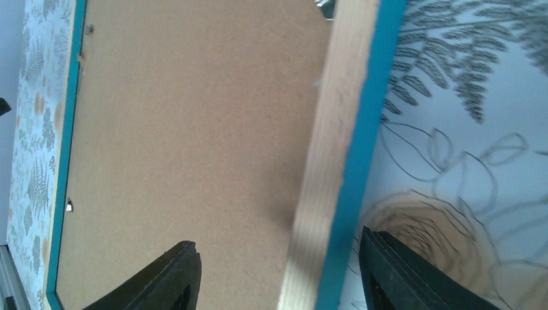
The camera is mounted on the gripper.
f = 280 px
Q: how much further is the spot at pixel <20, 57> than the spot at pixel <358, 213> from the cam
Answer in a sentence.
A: The front-to-back separation from the spot at pixel <358, 213> back to the spot at pixel <20, 57> is 509 mm.
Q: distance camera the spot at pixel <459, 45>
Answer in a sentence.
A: Looking through the camera, the spot at pixel <459, 45> is about 84 mm away.
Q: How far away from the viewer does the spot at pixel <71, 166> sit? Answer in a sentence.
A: The distance from the camera to the spot at pixel <71, 166> is 303 mm.
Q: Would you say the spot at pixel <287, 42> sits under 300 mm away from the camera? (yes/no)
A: Yes
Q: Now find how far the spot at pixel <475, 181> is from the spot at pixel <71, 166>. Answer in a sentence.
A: The spot at pixel <71, 166> and the spot at pixel <475, 181> are 360 mm apart.
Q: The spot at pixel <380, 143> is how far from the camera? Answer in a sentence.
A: The spot at pixel <380, 143> has a depth from the camera of 98 mm.
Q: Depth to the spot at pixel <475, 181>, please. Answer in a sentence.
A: The picture puts the spot at pixel <475, 181> at a depth of 80 mm.
